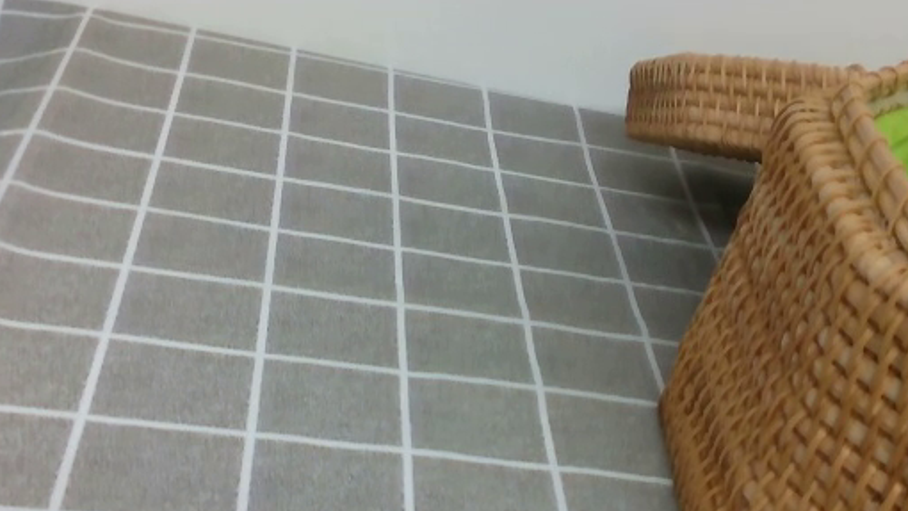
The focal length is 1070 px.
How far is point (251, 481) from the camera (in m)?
0.378
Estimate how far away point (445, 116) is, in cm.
65.3
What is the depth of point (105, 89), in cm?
57.7
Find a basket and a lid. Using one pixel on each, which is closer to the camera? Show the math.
Basket: at (850, 424), depth ~ 32.7 cm
Lid: at (716, 95), depth ~ 52.5 cm
Compare the depths: 32.7 < 52.5
Closer to the camera: basket
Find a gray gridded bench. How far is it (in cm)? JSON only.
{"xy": [264, 408], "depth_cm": 40.9}
